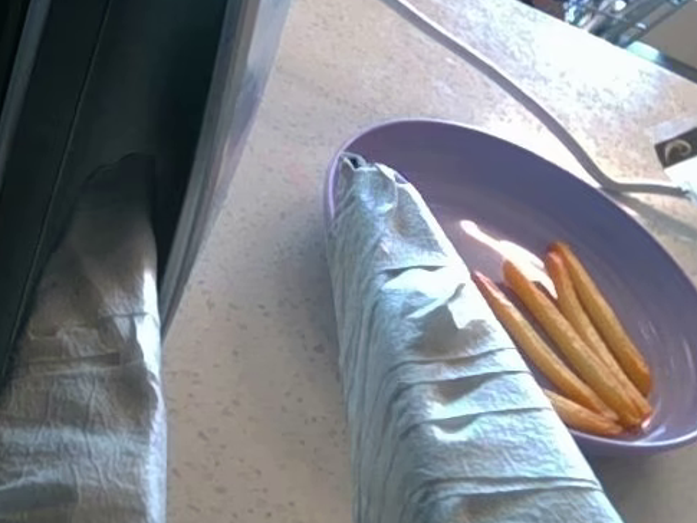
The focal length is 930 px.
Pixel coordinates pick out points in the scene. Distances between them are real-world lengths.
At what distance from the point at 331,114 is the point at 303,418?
0.211m

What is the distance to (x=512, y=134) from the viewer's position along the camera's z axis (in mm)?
577

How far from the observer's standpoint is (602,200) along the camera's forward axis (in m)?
0.505

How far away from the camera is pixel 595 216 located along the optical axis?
50.4 centimetres

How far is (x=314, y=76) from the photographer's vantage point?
1.712ft

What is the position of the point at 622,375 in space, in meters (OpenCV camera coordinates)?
(0.115, 0.049, 0.431)

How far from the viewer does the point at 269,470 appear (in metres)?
0.316

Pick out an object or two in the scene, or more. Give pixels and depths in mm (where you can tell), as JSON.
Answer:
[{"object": "white cable", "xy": [469, 59]}, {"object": "lilac plate", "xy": [513, 211], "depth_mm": 498}]

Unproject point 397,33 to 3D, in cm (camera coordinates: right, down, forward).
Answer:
(2.9, -14.7, 61.0)

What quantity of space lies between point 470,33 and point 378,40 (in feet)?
0.334

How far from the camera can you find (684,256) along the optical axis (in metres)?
0.560

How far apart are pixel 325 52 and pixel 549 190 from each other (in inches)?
5.89

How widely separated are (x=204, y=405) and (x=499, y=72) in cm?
34.2

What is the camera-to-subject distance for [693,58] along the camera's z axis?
2.478 meters

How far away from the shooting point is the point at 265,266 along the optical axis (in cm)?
38.8
